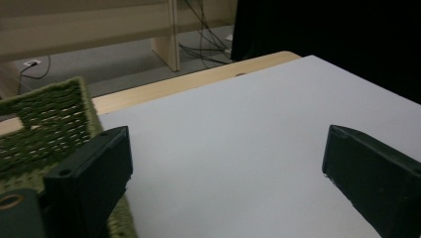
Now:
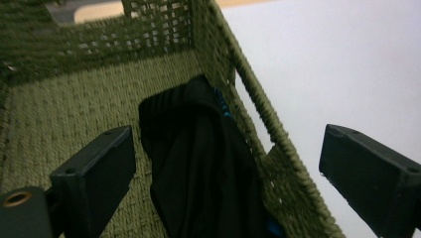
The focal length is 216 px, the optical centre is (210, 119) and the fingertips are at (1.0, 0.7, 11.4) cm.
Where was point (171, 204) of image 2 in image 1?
out of view
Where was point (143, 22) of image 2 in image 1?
[46, 132]
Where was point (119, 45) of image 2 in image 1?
[22, 155]
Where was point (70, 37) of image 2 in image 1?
out of view
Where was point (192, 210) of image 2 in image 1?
out of view
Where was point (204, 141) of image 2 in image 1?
out of view
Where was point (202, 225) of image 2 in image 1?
out of view
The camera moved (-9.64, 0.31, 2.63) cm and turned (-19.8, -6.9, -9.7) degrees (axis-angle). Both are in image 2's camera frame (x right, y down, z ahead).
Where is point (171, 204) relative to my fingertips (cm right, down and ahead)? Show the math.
In image 1: out of view, so can't triangulate
Estimated depth ≈ 17.9 cm
Right of the camera = (x − centre x) × depth ÷ focal length = (171 − 210) × 17.9 ÷ 216 = -3.2 cm
Down from the camera = (y − centre y) × depth ÷ focal length = (204 − 119) × 17.9 ÷ 216 = 7.0 cm
Offset = (right, down, depth) − fingertips = (-3.2, 7.0, 17.9) − (1.0, 0.7, 11.4) = (-4.2, 6.3, 6.5) cm
Between the fingers? no
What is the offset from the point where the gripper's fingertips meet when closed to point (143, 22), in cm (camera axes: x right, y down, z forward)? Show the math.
In image 1: (46, 132)
Lens distortion: small
Corrected for the turn = (46, 132) rotated by (19.8, 6.9, 9.7) degrees = (82, 32)
Disparity in x = 82 − 143 = -61 px
Pixels from centre = 82 − 210 = -128 px
Depth = (focal length × move right − pixels from centre × move ahead) ÷ disparity = (216 × (-9.64) − (-128) × 2.63) ÷ (-61) = (-2082.24 − (-336.64)) ÷ (-61) = -1745.6 ÷ (-61) = 28.6 cm
Right of the camera = (x − centre x) × depth ÷ focal length = (143 − 210) × 28.6 ÷ 216 = -8.9 cm
Down from the camera = (y − centre y) × depth ÷ focal length = (22 − 119) × 28.6 ÷ 216 = -12.8 cm
Offset = (right, down, depth) − fingertips = (-8.9, -12.8, 28.6) − (1.0, 0.7, 11.4) = (-9.9, -13.5, 17.2) cm
Between the fingers? no
